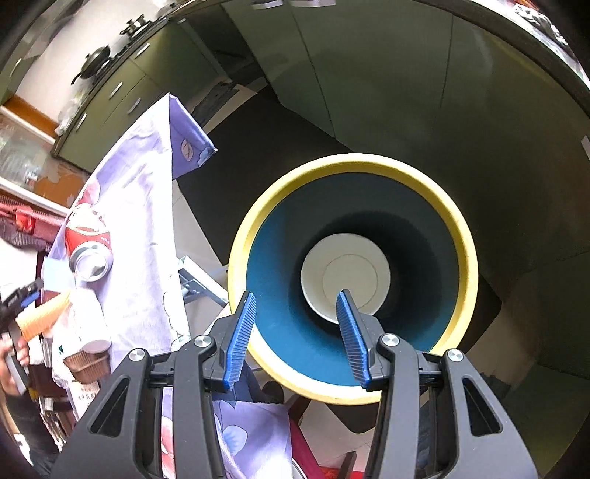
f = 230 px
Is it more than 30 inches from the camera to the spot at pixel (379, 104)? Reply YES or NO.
NO
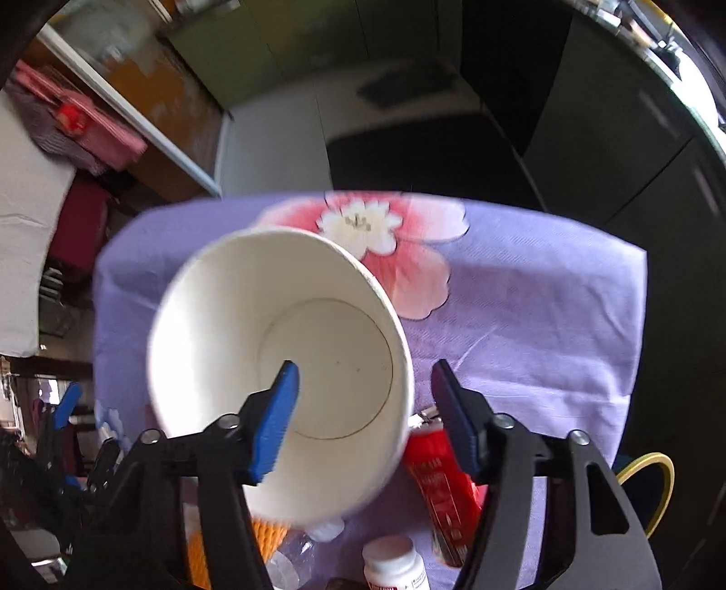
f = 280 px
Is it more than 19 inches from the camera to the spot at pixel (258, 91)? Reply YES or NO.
YES
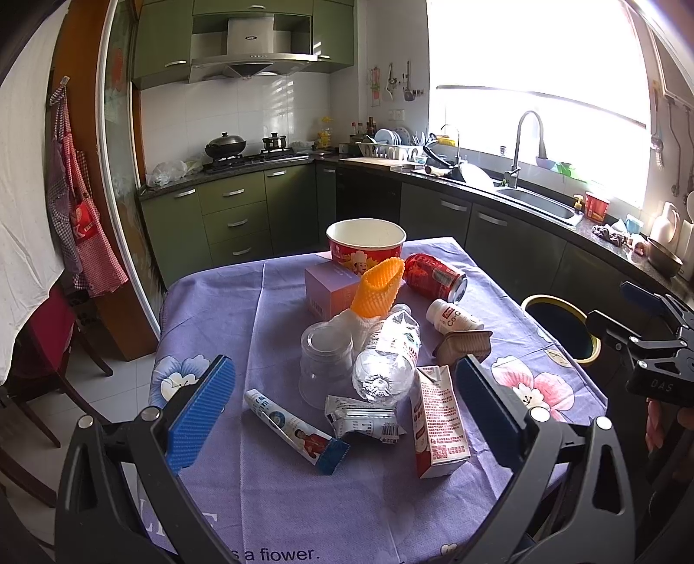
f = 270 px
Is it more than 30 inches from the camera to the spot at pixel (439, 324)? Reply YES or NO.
NO
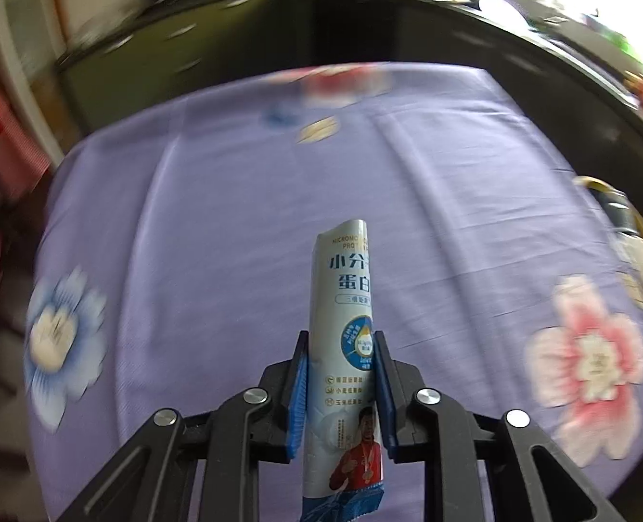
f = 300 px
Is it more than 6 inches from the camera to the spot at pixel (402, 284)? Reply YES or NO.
YES
